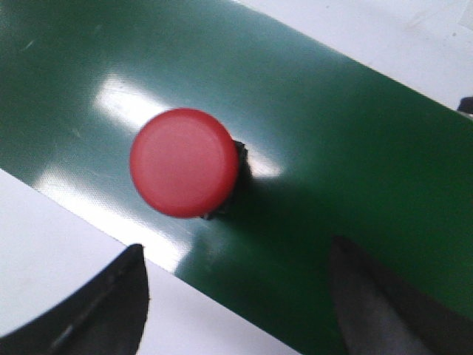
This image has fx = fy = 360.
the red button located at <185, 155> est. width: 3.3 centimeters.
